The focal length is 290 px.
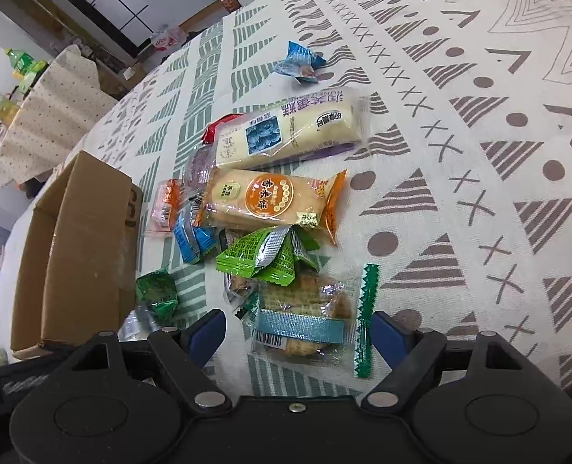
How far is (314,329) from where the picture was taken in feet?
0.48

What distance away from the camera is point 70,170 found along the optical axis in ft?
0.84

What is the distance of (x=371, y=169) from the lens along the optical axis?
185mm

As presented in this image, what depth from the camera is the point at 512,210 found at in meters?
0.13

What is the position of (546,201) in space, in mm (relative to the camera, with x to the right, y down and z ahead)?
(148, -19, 118)

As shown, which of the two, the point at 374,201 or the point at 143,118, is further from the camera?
the point at 143,118

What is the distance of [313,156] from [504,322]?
168 mm

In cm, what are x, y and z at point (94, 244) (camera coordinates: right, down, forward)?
(-17.6, 1.0, 22.8)

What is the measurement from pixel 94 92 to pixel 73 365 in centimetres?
110.5

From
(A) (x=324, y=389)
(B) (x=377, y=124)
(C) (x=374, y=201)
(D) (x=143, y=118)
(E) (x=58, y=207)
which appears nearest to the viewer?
(A) (x=324, y=389)

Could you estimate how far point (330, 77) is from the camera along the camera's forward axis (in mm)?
251

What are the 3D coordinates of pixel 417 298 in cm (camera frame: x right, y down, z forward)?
(7.0, 3.5, 14.4)

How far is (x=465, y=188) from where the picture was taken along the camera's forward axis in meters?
0.15

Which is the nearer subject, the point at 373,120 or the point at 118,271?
the point at 373,120

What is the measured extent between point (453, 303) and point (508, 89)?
0.17 metres

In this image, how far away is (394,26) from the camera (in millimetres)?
238

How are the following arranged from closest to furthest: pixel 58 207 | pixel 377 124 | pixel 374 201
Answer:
pixel 374 201, pixel 377 124, pixel 58 207

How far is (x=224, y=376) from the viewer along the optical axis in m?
0.18

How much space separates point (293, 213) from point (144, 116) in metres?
0.43

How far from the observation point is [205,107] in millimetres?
337

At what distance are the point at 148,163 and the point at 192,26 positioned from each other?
2536 millimetres

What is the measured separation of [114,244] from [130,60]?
3467 mm

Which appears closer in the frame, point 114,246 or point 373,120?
point 373,120
